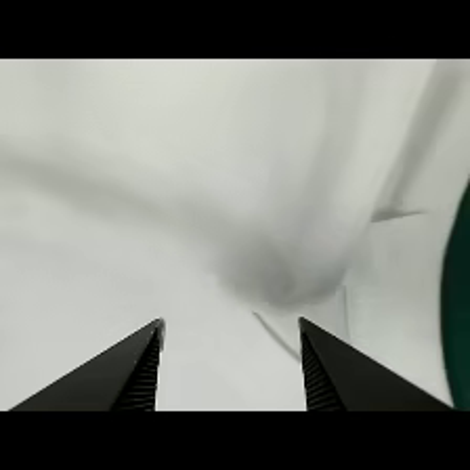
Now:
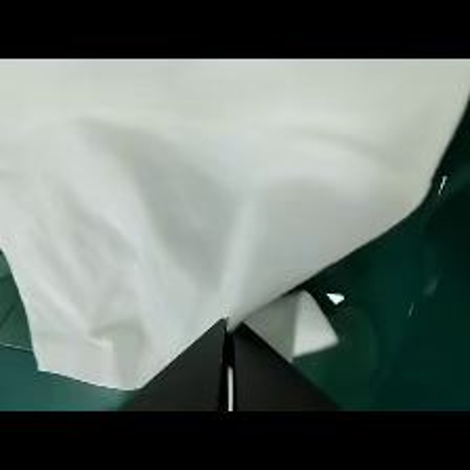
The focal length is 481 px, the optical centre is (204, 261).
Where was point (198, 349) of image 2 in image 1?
on the gripper
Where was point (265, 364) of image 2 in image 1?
on the gripper
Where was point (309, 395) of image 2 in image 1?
on the gripper
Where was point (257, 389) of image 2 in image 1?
on the gripper
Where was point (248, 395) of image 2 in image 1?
on the gripper
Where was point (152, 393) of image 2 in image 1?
on the gripper
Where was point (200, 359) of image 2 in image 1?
on the gripper
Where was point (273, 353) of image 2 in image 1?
on the gripper
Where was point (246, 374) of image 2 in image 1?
on the gripper
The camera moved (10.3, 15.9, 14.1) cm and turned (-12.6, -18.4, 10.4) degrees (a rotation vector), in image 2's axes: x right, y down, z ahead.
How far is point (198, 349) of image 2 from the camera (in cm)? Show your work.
Match in image 1: it moves with the camera, so can't triangulate
Estimated depth: about 13.8 cm
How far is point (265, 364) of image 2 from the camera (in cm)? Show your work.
Match in image 1: it moves with the camera, so can't triangulate
Estimated depth: about 12.7 cm
